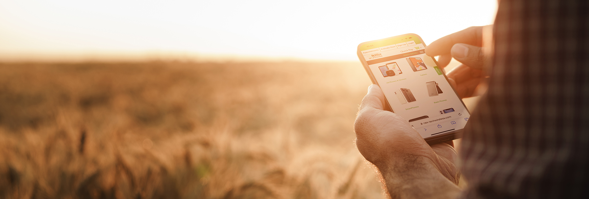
Measured from the camera, the smartphone at (410, 92) is 32.9 centimeters away.
The spot at pixel (552, 143) has a depth from the camera of 12.6 centimeters.
Taking depth into account, the spot at pixel (510, 12) and the smartphone at (410, 92) are 20.4 centimeters apart.
The spot at pixel (510, 12) is at a depth of 13.1 centimeters.
The spot at pixel (518, 55) appears at a camera distance of 13.0 centimeters.
The spot at pixel (503, 155) appears at a camera distance of 13.3 centimeters.
